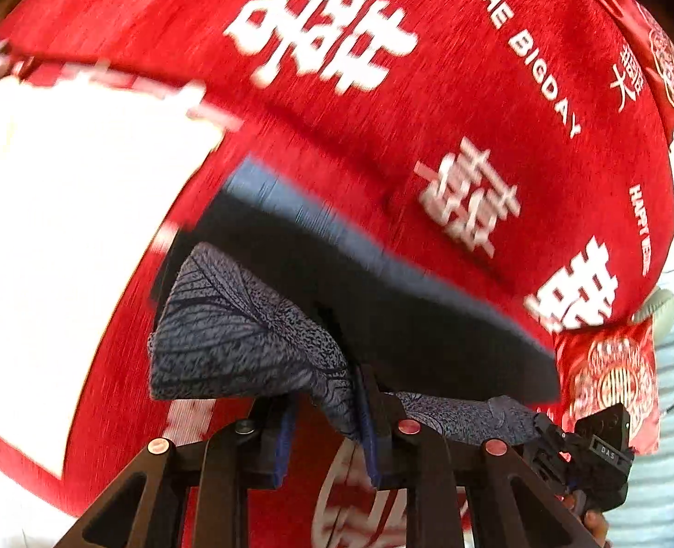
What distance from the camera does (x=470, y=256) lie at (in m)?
0.449

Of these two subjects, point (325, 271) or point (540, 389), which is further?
point (540, 389)

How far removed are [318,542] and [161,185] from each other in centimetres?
37.8

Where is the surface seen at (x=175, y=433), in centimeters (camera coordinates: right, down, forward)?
(-11.8, 11.4, 16.0)

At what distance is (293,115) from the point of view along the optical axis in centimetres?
30.5

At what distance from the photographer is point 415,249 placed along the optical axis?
0.410 meters

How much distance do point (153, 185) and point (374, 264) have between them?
256mm

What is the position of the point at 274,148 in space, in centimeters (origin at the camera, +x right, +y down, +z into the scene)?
(-7.6, -15.7, 32.3)

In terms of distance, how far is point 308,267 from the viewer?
0.890ft

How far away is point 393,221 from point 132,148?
0.349m

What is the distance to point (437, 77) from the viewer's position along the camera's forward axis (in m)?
0.266

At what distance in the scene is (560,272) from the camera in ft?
1.517

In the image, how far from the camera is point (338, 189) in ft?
1.192

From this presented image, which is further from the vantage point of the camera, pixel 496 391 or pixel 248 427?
pixel 496 391

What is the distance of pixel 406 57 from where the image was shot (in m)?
0.244

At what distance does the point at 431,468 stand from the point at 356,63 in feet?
1.104

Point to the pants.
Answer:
[251, 334]

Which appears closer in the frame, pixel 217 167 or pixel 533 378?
pixel 217 167
